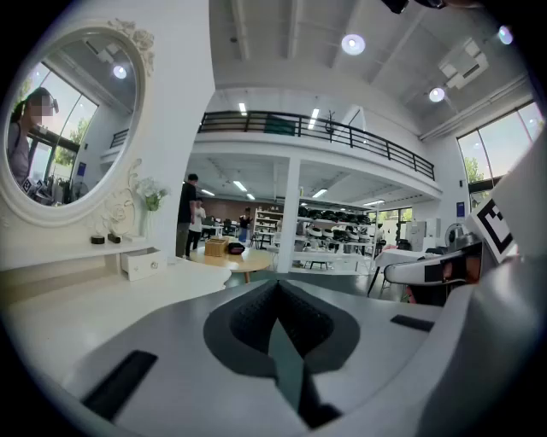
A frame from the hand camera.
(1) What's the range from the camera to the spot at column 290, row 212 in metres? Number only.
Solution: 2.50
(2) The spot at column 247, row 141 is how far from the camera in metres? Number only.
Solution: 2.51
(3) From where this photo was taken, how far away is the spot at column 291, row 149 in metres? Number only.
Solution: 2.52
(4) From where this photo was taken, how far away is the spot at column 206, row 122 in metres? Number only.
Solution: 2.68
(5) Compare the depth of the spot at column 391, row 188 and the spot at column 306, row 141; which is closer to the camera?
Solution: spot at column 306, row 141
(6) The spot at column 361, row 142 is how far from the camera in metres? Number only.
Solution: 2.77
